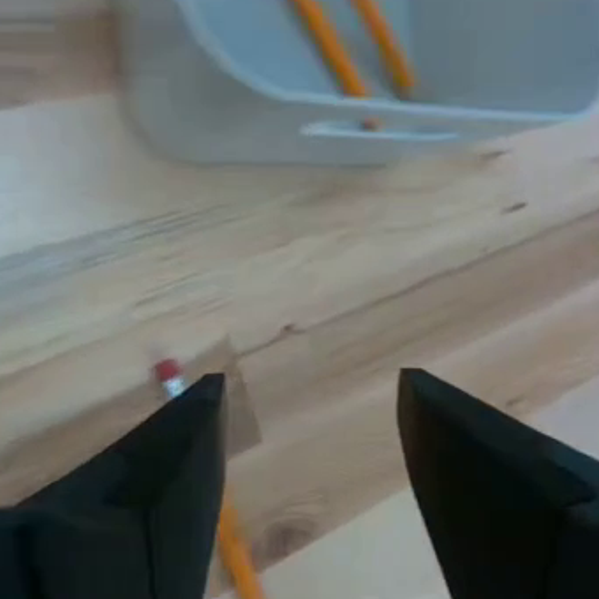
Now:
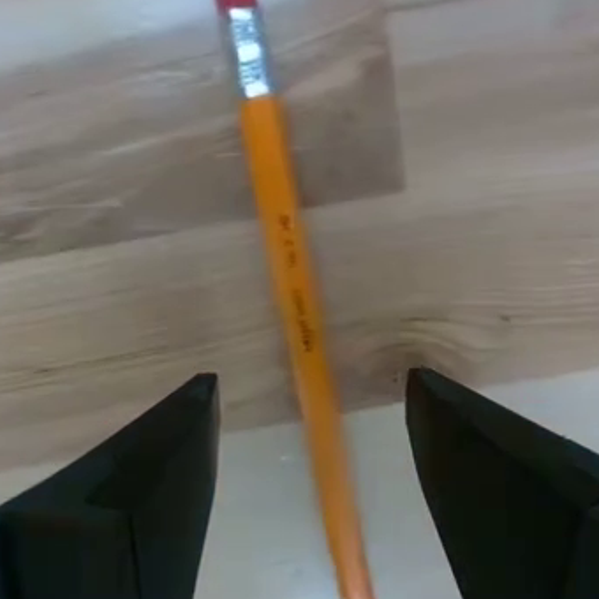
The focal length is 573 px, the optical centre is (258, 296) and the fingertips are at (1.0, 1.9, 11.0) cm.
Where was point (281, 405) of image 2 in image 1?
[222, 580]
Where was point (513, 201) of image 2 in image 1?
[314, 433]
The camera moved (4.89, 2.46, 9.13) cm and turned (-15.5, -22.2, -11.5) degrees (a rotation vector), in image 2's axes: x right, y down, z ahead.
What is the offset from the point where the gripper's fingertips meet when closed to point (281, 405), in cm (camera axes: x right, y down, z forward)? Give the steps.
Same point in image 1: (222, 580)
Lens distortion: small
With the camera's turn undone = (222, 580) rotated by (15.5, 22.2, 11.5) degrees = (404, 422)
Parallax in x = 404 − 281 = 123 px
Pixels from centre = 404 − 258 = 146 px
Depth = (focal length × move right − pixels from centre × move ahead) ÷ parallax = (573 × 4.89 − 146 × 9.13) ÷ 123 = (2801.97 − 1332.98) ÷ 123 = 1468.99 ÷ 123 = 11.9 cm
Right of the camera = (x − centre x) × depth ÷ focal length = (281 − 258) × 11.9 ÷ 573 = 0.5 cm
Down from the camera = (y − centre y) × depth ÷ focal length = (405 − 296) × 11.9 ÷ 573 = 2.3 cm
From the fingertips = (right, down, depth) − fingertips = (0.5, 2.3, 11.9) − (1.0, 1.9, 11.0) = (-0.5, 0.4, 0.9) cm
Between the fingers? maybe
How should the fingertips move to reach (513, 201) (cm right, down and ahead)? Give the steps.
Same point in image 1: (314, 433)
Lens distortion: small
With the camera's turn undone = (314, 433) rotated by (15.5, 22.2, 11.5) degrees = (537, 314)
Parallax in y = 314 − 201 = 113 px
Pixels from centre = 314 − 296 = 18 px
Depth = (focal length × move down − pixels from centre × move ahead) ÷ parallax = (573 × 2.46 − 18 × 9.13) ÷ 113 = (1409.58 − 164.34) ÷ 113 = 1245.24 ÷ 113 = 11.0 cm
Right of the camera = (x − centre x) × depth ÷ focal length = (513 − 258) × 11.0 ÷ 573 = 4.9 cm
Down from the camera = (y − centre y) × depth ÷ focal length = (201 − 296) × 11.0 ÷ 573 = -1.8 cm
From the fingertips = (right, down, depth) − fingertips = (4.9, -1.8, 11.0) − (1.0, 1.9, 11.0) = (3.9, -3.7, 0.0) cm
Between the fingers? no
